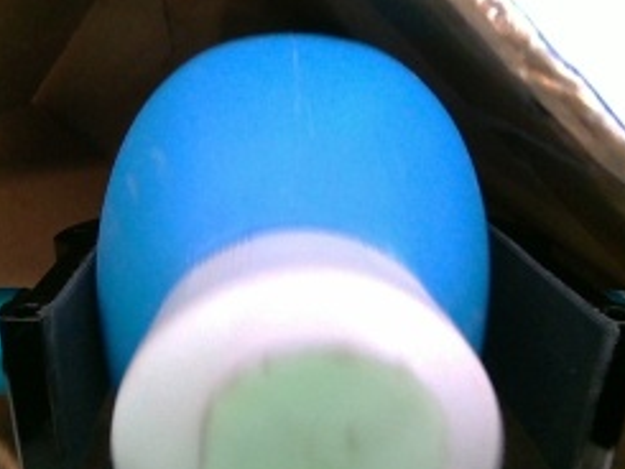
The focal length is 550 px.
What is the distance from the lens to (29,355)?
6.8 centimetres

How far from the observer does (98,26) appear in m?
0.203

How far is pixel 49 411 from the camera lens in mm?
70

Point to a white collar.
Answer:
(302,302)

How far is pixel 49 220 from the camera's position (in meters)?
0.148

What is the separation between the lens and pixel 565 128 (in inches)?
2.81

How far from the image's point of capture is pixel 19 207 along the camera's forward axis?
14.1cm

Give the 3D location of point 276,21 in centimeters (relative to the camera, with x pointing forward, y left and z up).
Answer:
(20.8, 1.4, 8.0)

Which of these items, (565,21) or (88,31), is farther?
(565,21)

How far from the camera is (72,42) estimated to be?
203 mm

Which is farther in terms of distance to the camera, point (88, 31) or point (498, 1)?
point (88, 31)

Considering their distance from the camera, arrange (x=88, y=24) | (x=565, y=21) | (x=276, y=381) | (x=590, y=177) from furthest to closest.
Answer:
1. (x=565, y=21)
2. (x=88, y=24)
3. (x=590, y=177)
4. (x=276, y=381)

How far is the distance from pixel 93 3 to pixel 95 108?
3.9 cm

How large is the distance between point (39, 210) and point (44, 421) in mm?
94

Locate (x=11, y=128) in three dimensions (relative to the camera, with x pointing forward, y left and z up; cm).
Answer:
(17.1, 9.9, 3.5)

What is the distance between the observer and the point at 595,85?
236mm

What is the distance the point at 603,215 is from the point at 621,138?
2.5 centimetres
